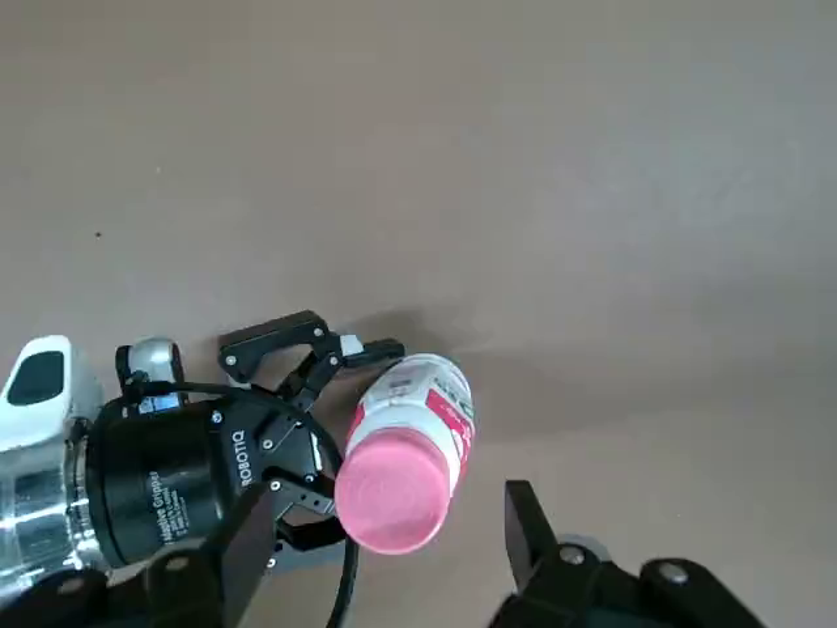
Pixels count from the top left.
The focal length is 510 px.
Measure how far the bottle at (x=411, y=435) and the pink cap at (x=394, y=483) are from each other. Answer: about 0.019 m
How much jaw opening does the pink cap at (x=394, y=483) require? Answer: about 0.038 m
